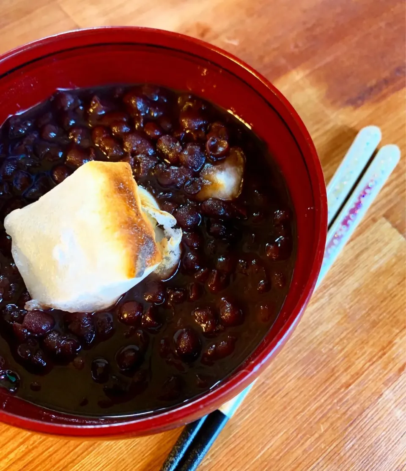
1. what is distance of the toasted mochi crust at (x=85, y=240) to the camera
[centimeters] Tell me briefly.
It's roughly 21.1 cm from the lens.
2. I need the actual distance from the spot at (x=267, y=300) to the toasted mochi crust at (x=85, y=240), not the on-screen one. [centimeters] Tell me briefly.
Straight line: 6.1 cm.
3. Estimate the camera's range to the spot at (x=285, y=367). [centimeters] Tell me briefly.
24.5 cm, roughly.
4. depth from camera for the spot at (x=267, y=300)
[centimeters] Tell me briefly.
About 22.6 cm.
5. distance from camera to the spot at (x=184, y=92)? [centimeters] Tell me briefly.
Close to 25.8 cm.
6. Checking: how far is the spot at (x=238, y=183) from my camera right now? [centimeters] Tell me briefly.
Roughly 24.6 cm from the viewpoint.
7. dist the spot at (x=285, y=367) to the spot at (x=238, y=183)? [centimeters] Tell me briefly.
Somewhere around 6.6 cm.
